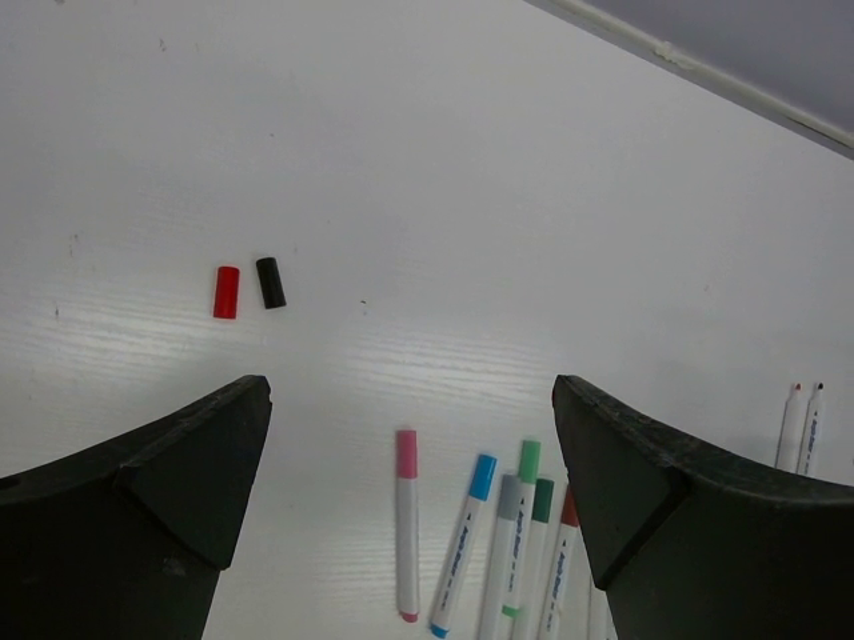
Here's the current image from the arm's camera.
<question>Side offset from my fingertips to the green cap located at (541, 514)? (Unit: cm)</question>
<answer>Roughly 8.6 centimeters right for the green cap located at (541, 514).</answer>
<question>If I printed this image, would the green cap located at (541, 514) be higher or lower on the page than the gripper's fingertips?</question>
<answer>The green cap located at (541, 514) is lower in the image.</answer>
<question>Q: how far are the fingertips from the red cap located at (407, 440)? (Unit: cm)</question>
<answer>20.3 centimeters from the fingertips.</answer>
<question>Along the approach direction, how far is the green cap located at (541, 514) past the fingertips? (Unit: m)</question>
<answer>About 0.051 meters along the axis.</answer>
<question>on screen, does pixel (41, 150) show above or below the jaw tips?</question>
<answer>Pixel (41, 150) appears above the jaw tips in the photo.</answer>
